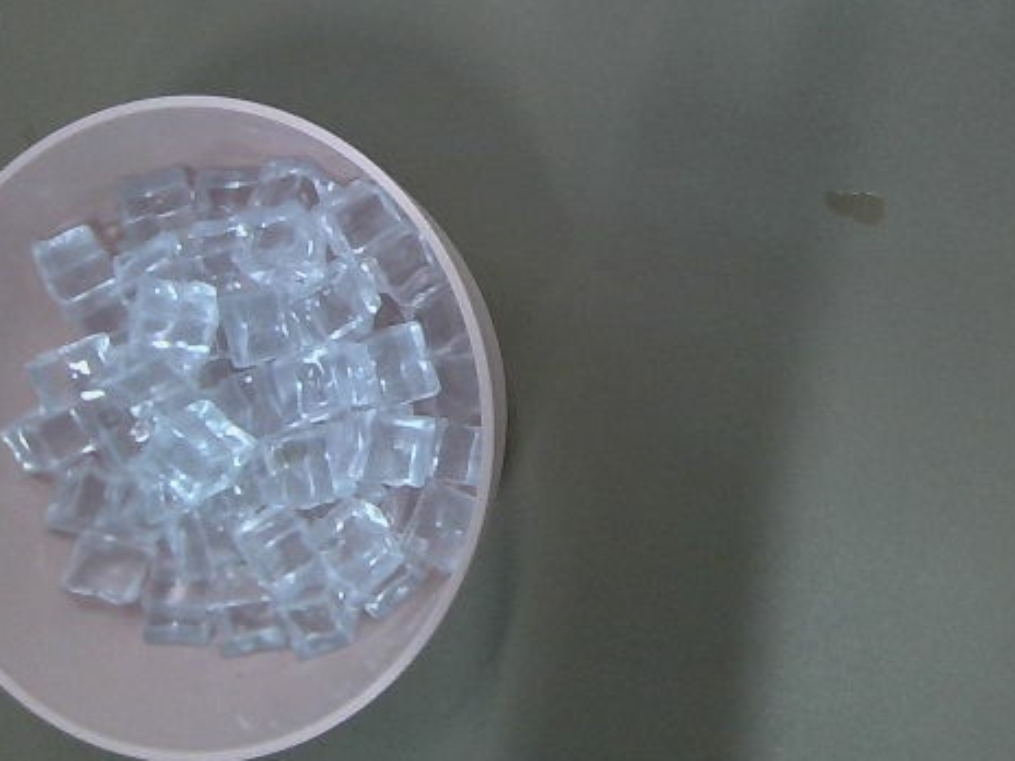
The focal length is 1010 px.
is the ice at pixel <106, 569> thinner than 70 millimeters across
Yes.
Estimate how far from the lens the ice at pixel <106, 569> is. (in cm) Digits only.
35.3
